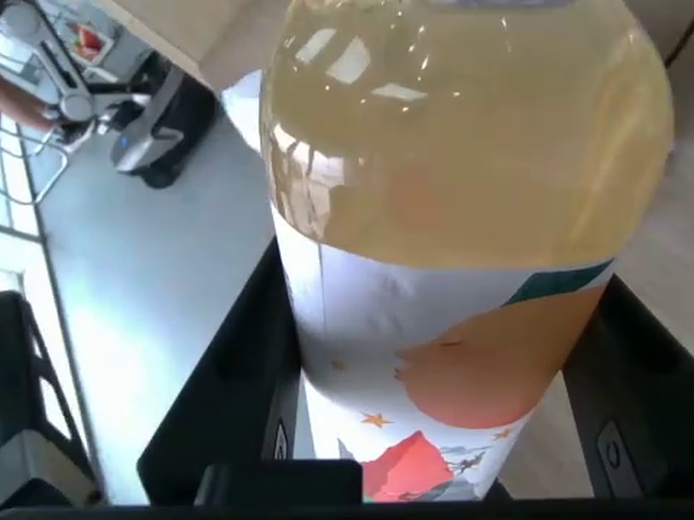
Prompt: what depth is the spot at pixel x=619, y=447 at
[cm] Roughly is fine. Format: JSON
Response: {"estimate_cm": 8}

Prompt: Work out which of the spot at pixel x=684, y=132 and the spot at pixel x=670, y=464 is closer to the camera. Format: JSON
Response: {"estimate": "spot at pixel x=670, y=464"}

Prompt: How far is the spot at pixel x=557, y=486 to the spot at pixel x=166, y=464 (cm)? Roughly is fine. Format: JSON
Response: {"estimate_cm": 30}

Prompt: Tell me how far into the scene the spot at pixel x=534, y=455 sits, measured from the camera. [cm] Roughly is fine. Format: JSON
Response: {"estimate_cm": 31}

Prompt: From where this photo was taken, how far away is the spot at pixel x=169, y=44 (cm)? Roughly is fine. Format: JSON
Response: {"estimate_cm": 72}

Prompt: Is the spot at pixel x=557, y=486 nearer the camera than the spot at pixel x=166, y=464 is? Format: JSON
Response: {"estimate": false}

